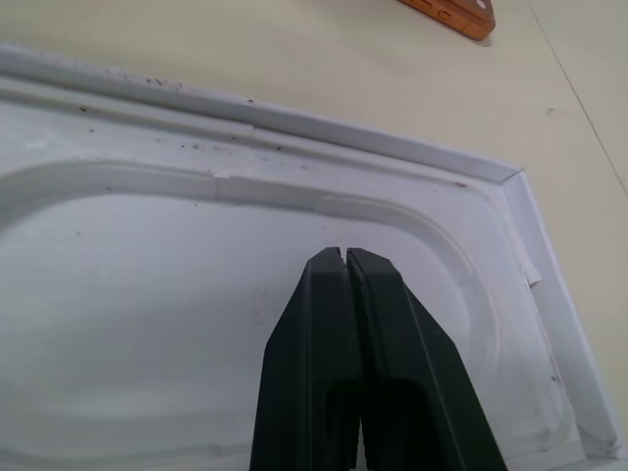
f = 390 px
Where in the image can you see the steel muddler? No steel muddler in view.
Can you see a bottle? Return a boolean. False
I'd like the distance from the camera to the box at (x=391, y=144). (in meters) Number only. 0.122
